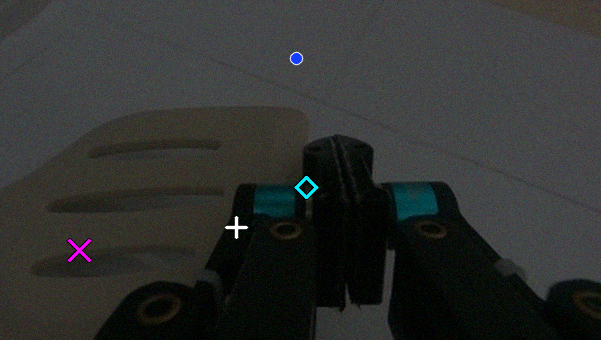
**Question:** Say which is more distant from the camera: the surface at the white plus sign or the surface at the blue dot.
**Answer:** surface at the blue dot

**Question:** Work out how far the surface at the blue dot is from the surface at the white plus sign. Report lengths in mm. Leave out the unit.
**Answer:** 128

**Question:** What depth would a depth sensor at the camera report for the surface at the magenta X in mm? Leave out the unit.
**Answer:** 109

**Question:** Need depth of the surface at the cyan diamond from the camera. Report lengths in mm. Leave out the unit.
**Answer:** 90

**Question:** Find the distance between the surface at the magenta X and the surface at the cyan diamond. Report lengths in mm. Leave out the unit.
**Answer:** 71

